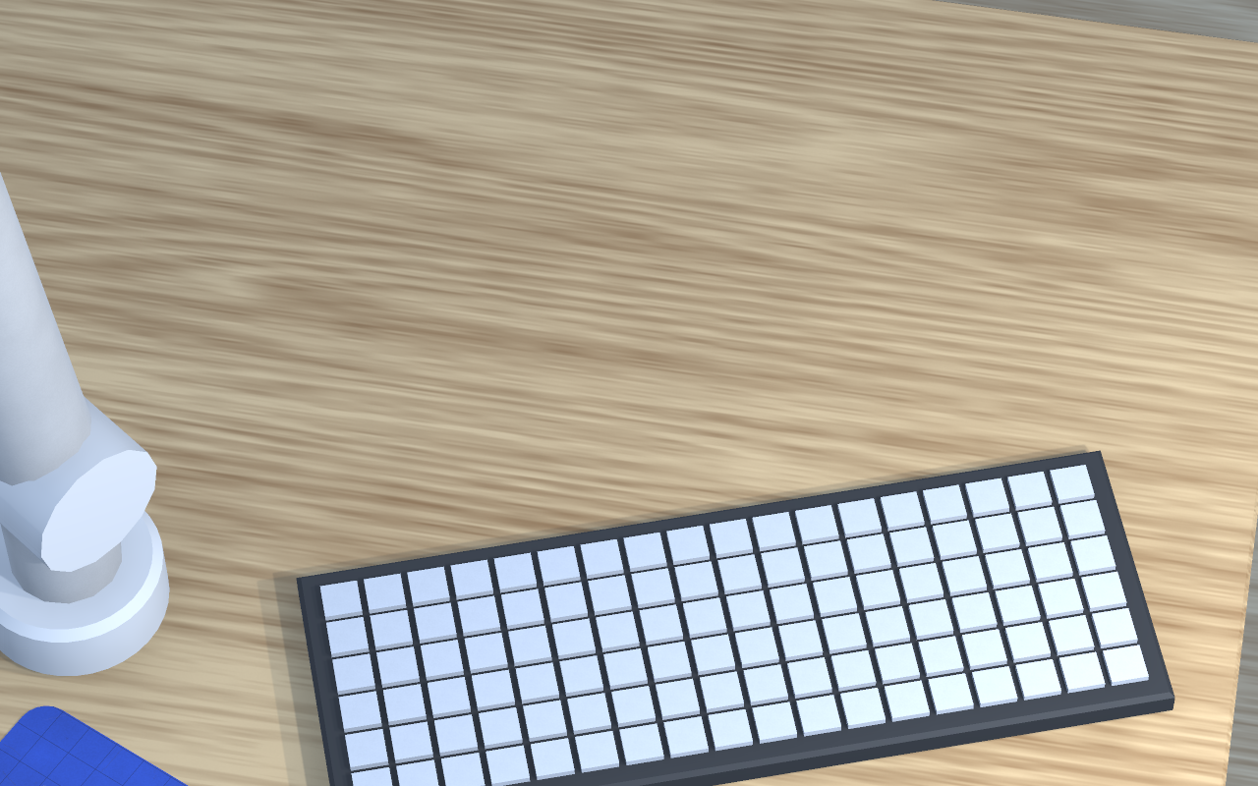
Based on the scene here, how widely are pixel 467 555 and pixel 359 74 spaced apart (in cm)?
29.0

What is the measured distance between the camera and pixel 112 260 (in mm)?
1961

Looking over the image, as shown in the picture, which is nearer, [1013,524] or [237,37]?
[1013,524]

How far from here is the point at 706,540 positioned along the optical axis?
184.7cm

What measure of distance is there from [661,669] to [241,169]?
348 mm

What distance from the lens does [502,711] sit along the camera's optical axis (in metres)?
1.797

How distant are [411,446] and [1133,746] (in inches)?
13.72

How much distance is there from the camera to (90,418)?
174.9 cm

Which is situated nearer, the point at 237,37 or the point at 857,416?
the point at 857,416

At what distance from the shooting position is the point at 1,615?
1.809 metres

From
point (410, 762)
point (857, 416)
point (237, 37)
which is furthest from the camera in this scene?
point (237, 37)

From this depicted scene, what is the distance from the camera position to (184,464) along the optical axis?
1894mm

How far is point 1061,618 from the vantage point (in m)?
1.825

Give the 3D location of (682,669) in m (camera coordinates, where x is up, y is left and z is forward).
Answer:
(-0.118, -0.023, 1.809)

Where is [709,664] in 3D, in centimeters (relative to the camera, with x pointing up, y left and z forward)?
(-11.6, -3.4, 181.0)

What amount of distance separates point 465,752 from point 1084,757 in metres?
0.262

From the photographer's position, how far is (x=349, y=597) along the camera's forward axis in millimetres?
1832
